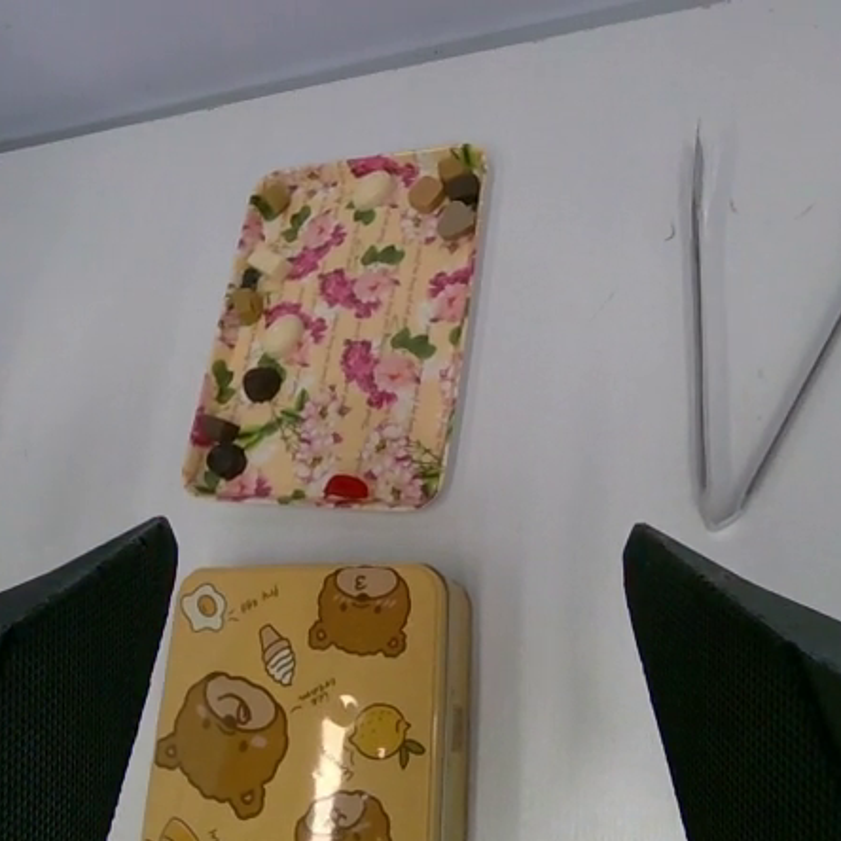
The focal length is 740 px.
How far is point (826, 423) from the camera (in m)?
0.424
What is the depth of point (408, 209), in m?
0.584
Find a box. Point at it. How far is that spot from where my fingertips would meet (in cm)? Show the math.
Where the fingertips would meet: at (396, 543), depth: about 14.9 cm
Box: at (304, 730), depth: about 41.3 cm
Forward = object depth - fingertip depth = 41.3 - 14.9 = 26.4 cm
Right of the fingertips: about -5.6 cm
Down from the fingertips: about 13.6 cm
Distance = sqrt(forward^2 + right^2 + down^2) = sqrt(26.4^2 + (-5.6)^2 + 13.6^2) = 30.2 cm
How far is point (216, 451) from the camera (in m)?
0.556
